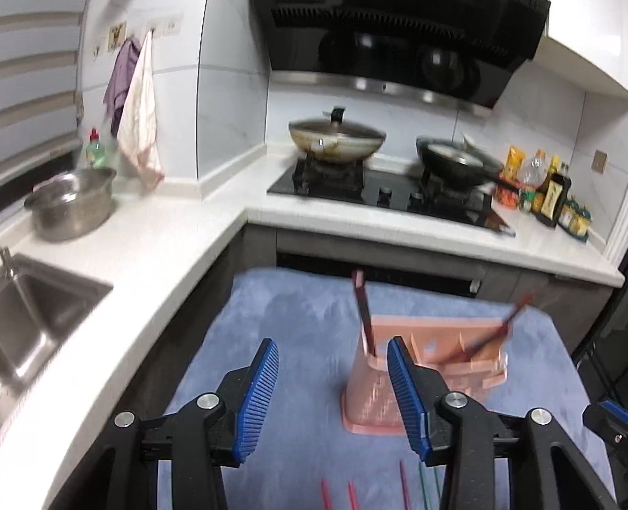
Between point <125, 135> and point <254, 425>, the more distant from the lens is point <125, 135>.
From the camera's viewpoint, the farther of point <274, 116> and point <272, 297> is point <274, 116>.
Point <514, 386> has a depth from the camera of 37 cm.
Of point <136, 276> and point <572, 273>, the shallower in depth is point <136, 276>.
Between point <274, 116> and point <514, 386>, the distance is 124 cm.
